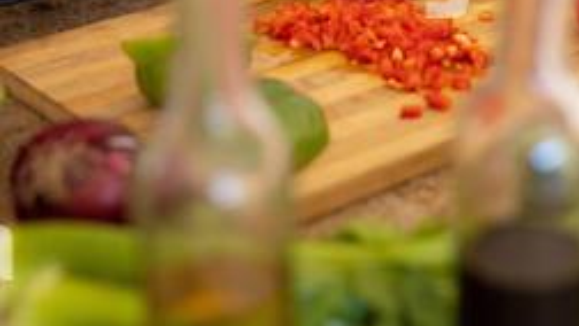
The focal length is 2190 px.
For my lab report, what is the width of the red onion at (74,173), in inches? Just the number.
2.8
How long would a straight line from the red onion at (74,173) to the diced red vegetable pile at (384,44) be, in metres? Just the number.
0.344
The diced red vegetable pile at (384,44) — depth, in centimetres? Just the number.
149.4
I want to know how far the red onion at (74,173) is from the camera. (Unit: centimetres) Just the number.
120.6
